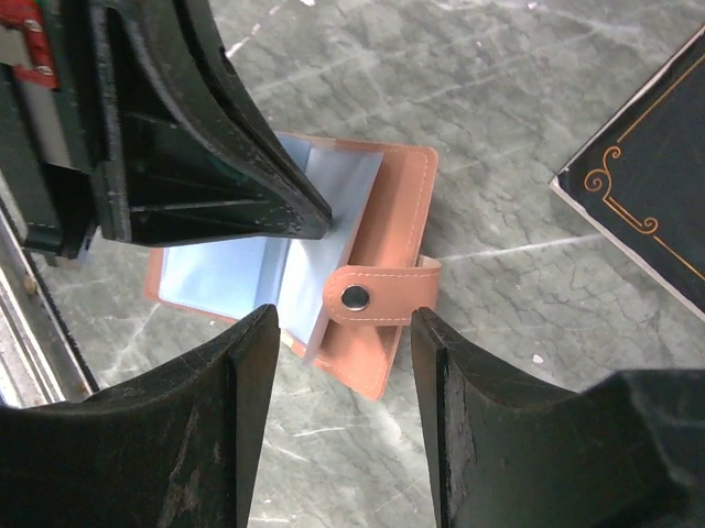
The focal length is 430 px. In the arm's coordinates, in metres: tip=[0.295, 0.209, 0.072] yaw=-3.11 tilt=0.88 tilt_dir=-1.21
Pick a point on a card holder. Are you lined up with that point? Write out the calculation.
Card holder: pixel (372, 294)
Going straight down, the gripper lands at: (353, 309)
Offset right in the image ≈ 0.006 m
Offset up in the image ≈ 0.005 m
Image right, in the arm's axes = (cos(yaw), sin(yaw)) = (cos(-3.11), sin(-3.11)) = (-1.000, -0.032)
Image up, in the arm's axes = (-sin(yaw), cos(yaw)) = (0.032, -1.000)
Move = offset right · image right + offset up · image up = 0.006 · (-1.000, -0.032) + 0.005 · (0.032, -1.000) = (-0.006, -0.005) m
Target = tip + move = (0.295, 0.209) + (-0.006, -0.005) = (0.289, 0.204) m
Distance to move = √((-0.006)² + (-0.005)²) = 0.008 m
Lined up (within 0.02 m)? 0.008 < 0.02, so yes
